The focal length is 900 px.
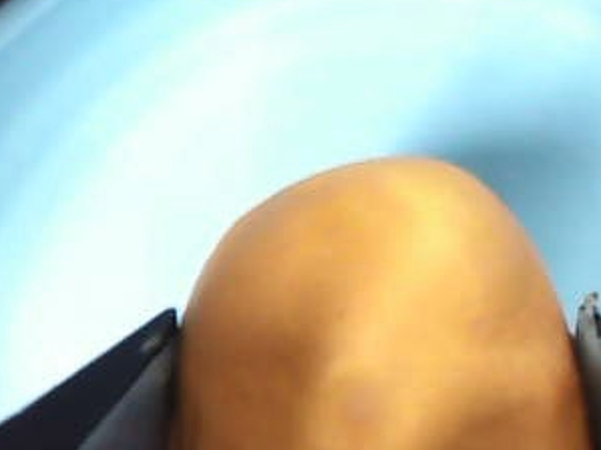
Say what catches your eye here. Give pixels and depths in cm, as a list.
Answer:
- potato [374, 384]: 9.4 cm

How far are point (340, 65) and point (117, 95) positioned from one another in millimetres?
46

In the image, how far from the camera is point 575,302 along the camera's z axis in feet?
0.569

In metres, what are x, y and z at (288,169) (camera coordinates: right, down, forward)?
(-0.002, -0.011, 0.184)

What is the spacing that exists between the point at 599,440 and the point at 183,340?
55 mm

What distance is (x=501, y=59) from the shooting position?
179 millimetres

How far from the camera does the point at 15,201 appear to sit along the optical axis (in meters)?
0.187

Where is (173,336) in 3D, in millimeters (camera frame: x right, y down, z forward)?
(-17, 15, 123)

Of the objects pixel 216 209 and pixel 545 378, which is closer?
pixel 545 378

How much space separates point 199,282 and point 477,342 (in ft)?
0.131

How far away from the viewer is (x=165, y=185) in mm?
188

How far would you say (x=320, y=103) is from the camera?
0.184m

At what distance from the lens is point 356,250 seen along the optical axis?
0.339 ft

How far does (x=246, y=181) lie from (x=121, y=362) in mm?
77

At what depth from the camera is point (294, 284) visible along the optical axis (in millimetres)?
103

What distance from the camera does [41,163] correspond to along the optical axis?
187mm

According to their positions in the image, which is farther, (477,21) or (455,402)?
(477,21)
